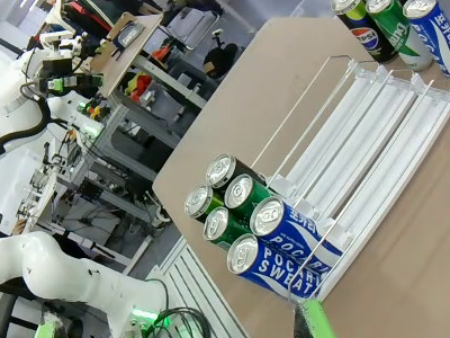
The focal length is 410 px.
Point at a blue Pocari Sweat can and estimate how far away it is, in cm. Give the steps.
Position in the image: (279, 225)
Edge pixels: (284, 252), (308, 218)
Span in pixels = √((308 − 284)² + (252 − 218)²) = 42 px
True span ≈ 5.2 cm
Depth = focal length × true span / span in pixels = 410 × 5.2 / 42 = 50.8 cm
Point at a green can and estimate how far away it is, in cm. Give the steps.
Position in the image: (246, 193)
Edge pixels: (230, 210), (257, 182)
Span in pixels = √((257 − 230)² + (210 − 182)²) = 39 px
True span ≈ 5.1 cm
Depth = focal length × true span / span in pixels = 410 × 5.1 / 39 = 53.6 cm
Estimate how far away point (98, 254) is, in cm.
317.2
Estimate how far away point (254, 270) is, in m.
0.479
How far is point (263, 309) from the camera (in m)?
0.616
